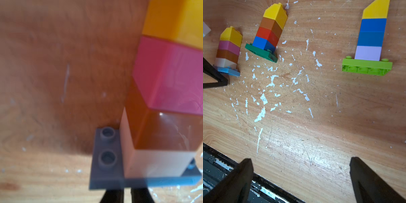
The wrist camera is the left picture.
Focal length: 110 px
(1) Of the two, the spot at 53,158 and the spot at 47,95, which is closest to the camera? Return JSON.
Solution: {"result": "spot at 47,95"}
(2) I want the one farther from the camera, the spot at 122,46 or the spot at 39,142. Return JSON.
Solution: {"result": "spot at 39,142"}
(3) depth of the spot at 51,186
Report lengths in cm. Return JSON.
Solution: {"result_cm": 11.7}
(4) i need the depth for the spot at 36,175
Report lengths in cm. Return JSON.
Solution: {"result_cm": 10.9}
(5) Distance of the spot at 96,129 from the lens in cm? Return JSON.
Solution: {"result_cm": 8.1}
